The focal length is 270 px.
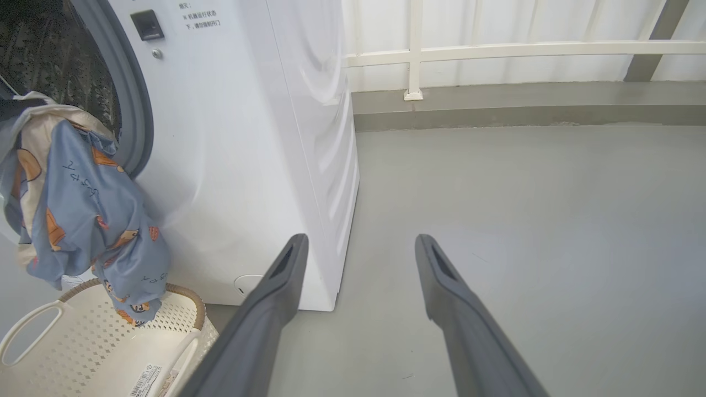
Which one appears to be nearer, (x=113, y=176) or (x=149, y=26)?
(x=149, y=26)

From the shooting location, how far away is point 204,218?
1.128ft

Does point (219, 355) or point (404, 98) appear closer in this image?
point (219, 355)

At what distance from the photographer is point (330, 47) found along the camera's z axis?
433 millimetres

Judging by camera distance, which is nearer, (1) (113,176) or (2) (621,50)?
(1) (113,176)

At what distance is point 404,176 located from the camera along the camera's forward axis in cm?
77.9

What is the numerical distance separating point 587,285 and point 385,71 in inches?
35.90

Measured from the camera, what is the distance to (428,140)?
2.985ft

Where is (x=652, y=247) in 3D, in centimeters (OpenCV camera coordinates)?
(59.5, 9.7, 50.3)

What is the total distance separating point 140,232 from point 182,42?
10.16 inches

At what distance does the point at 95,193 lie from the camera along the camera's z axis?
300 mm

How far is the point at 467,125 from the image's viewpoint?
947mm

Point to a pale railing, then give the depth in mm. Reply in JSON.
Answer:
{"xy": [497, 52], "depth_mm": 896}

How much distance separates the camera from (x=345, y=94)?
1.834 feet

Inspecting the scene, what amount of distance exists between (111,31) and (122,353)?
54.9 cm

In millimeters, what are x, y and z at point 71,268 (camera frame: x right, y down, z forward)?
(-330, 83, 303)

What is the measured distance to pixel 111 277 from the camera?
336 millimetres

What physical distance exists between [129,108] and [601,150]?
1073 mm
